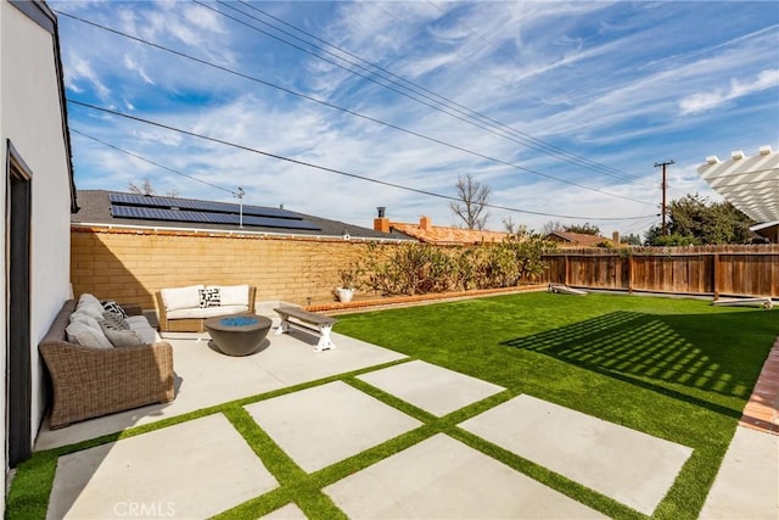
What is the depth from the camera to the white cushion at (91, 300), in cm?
535.2
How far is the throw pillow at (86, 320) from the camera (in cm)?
404.7
